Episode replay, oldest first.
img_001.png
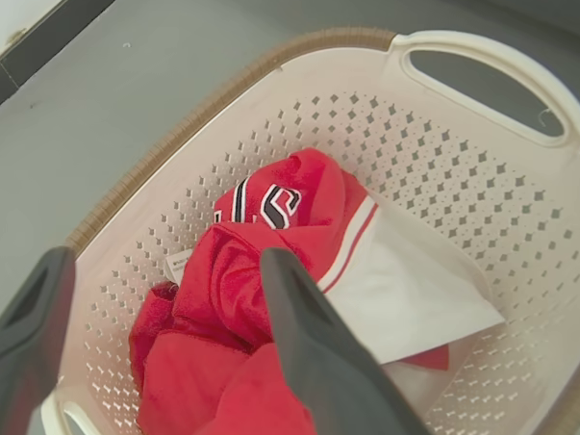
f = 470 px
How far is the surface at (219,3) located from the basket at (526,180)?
About 15.4 inches.
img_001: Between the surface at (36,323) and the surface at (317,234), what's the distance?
About 8.3 inches apart.
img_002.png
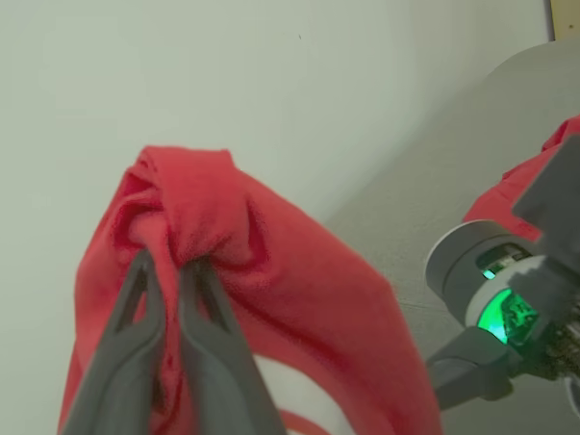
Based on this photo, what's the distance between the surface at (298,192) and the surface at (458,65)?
They're about 23.5 inches apart.
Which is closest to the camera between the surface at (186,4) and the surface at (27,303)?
The surface at (27,303) sits closer.
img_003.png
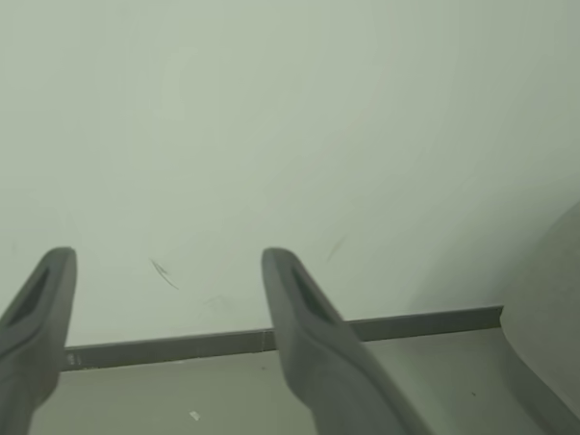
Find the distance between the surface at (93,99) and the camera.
19.8 inches from the camera.
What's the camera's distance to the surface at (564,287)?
Its depth is about 23.7 inches.
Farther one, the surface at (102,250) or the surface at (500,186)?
Looks like the surface at (500,186).
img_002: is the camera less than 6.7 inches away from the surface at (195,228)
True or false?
true
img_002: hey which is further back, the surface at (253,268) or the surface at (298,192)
The farther one is the surface at (298,192).
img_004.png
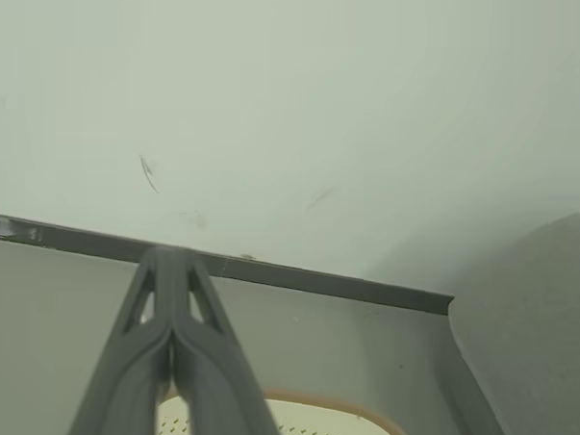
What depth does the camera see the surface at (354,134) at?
Somewhere near 25.3 inches.
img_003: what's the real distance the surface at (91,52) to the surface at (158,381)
Somewhere around 18.7 inches.
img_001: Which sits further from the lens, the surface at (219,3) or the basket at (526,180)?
The more distant is the surface at (219,3).
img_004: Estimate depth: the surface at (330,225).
I'd say 29.0 inches.
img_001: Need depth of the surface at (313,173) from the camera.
12.2 inches from the camera.
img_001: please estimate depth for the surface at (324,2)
Its depth is about 20.8 inches.
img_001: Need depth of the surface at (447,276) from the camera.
I'd estimate 13.6 inches.
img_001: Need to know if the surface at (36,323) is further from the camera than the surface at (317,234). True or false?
false
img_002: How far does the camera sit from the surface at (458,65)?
Estimated at 46.8 inches.
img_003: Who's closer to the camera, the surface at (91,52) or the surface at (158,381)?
The surface at (91,52), I think.
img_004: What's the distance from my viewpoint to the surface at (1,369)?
I'd estimate 19.5 inches.
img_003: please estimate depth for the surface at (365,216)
I'd say 27.3 inches.
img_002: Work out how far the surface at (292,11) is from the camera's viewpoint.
Looks like 31.8 inches.
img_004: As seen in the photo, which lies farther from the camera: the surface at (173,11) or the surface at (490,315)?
The surface at (490,315) is more distant.
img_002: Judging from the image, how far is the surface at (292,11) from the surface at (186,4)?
The distance is about 9.1 inches.
